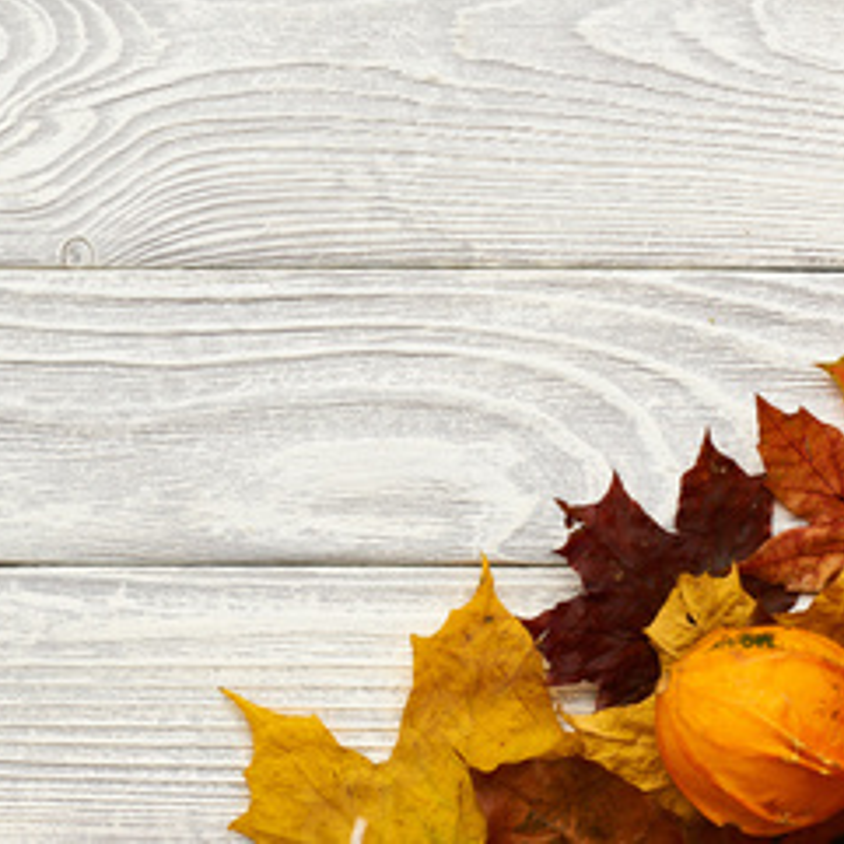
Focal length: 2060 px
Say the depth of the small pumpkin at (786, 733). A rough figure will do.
about 32 in
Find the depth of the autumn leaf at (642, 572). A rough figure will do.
about 34 in
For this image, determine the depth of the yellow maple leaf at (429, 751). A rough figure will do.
about 34 in
